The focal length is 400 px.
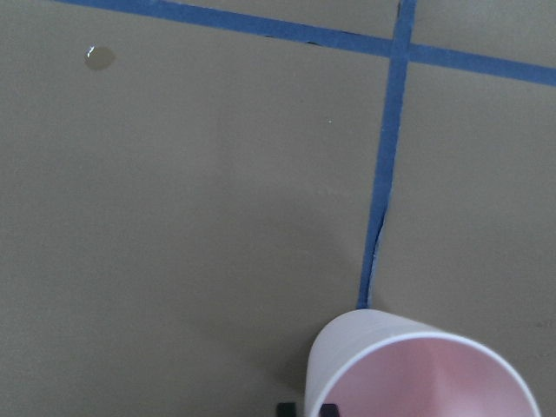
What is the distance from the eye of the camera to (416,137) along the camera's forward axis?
216mm

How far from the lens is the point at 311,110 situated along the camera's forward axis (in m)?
0.214

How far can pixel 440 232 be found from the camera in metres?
0.215

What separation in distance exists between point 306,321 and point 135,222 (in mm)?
102

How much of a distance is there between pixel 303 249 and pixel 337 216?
0.082 ft

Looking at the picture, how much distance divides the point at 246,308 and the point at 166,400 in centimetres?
6.1

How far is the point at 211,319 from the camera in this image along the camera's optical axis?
0.208 metres

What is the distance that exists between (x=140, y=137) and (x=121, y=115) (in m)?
0.015

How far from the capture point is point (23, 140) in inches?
8.09

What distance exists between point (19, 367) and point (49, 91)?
0.463 feet

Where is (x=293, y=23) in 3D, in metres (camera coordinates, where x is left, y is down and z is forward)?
(-0.008, -0.099, 0.214)

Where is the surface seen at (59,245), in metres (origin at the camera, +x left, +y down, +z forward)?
(0.111, 0.018, 0.205)

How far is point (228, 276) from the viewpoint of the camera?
0.685 ft

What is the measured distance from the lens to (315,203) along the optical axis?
212 mm

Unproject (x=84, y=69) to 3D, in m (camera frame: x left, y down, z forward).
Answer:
(0.100, -0.073, 0.208)

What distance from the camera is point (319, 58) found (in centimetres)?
21.5

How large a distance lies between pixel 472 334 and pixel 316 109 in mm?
146

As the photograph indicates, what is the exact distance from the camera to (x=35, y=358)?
20.3cm
